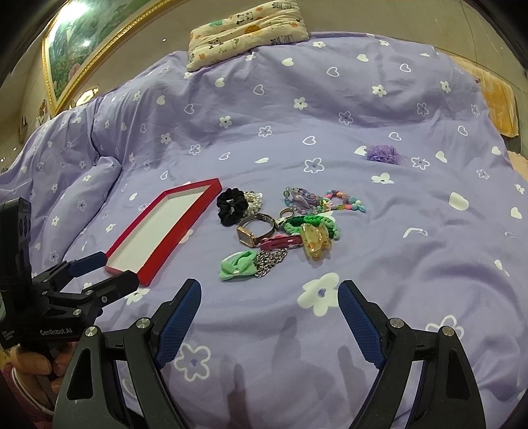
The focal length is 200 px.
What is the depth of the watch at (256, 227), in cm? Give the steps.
Actual size ≈ 6.2 cm
Endpoints: (239, 239), (272, 217)
Size in the image = √((272 − 239)² + (239 − 217)²) = 40 px
Distance = focal length × actual size / size in the image = 200 × 6.2 / 40 = 31.0 cm
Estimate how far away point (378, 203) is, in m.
0.278
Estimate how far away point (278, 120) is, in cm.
55.9
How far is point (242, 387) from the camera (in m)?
0.135
